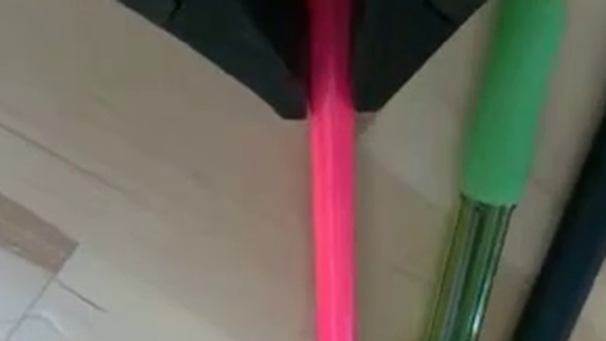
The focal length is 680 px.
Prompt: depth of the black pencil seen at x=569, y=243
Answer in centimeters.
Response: about 11.6 cm

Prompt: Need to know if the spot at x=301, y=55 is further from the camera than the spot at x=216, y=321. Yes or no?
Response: no

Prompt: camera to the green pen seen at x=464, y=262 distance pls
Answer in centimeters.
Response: about 11.4 cm

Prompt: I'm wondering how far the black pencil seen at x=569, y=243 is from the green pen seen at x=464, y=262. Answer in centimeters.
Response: about 2.0 cm

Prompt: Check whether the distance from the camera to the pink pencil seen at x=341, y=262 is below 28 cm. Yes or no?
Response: yes

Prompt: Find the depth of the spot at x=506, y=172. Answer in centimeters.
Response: about 10.8 cm

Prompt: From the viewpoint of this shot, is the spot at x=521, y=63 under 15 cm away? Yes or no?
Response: yes

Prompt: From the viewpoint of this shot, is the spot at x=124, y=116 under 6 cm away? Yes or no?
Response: no

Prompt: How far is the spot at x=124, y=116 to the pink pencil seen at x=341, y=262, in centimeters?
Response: about 4.1 cm

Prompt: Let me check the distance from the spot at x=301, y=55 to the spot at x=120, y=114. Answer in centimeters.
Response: about 3.1 cm

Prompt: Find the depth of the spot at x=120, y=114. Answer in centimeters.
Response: about 10.8 cm

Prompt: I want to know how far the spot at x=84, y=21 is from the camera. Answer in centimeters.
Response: about 10.5 cm

